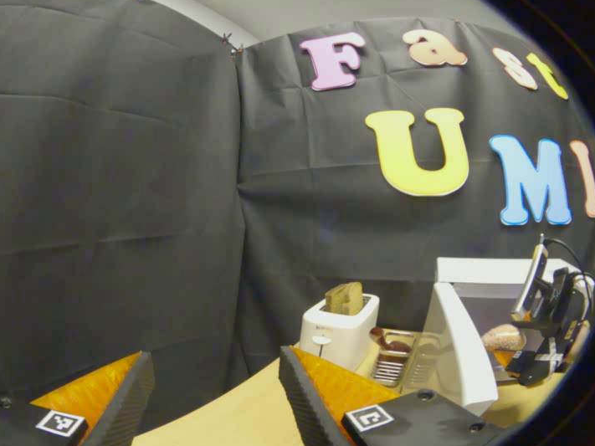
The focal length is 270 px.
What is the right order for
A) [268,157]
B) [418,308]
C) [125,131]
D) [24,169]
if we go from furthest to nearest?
[268,157], [418,308], [125,131], [24,169]

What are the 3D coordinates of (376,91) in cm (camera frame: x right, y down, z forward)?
(34.1, -55.1, 88.2)

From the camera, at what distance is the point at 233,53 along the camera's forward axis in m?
1.14

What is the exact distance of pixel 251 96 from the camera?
1.07 m

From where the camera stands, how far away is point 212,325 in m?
0.82

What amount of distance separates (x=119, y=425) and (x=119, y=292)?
2.082 ft

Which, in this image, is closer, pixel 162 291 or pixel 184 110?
pixel 162 291

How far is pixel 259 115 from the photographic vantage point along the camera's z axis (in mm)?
1041

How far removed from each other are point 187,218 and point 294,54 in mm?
1003

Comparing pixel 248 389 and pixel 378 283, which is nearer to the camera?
pixel 248 389

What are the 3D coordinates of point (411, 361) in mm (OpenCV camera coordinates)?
(268, 310, 460)

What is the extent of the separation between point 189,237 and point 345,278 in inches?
20.78

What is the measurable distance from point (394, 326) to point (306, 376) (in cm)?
81.6

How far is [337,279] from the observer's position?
2.886 feet

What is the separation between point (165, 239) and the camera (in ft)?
2.27

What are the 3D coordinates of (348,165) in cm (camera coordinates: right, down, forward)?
(18.2, -21.8, 88.6)

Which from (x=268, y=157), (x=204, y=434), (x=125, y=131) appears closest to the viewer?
(x=204, y=434)

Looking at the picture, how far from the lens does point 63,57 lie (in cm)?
39.6

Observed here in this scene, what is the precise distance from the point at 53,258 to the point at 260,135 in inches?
34.47

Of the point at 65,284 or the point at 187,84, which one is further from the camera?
the point at 187,84

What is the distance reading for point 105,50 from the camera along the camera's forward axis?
523 mm

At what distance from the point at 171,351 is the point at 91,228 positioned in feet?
1.59

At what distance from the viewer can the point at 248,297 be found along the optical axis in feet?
3.21
